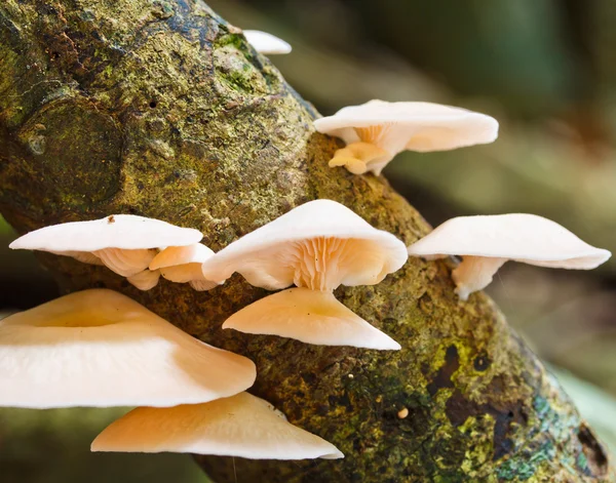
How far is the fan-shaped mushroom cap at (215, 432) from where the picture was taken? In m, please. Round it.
0.18 meters
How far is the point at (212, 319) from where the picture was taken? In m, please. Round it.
0.20 meters
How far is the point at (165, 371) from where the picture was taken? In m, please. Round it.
0.17 meters
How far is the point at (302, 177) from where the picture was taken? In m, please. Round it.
0.21 meters
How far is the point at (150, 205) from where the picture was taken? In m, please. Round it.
0.19 meters
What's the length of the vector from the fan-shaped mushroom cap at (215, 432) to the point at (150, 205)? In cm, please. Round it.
5 centimeters
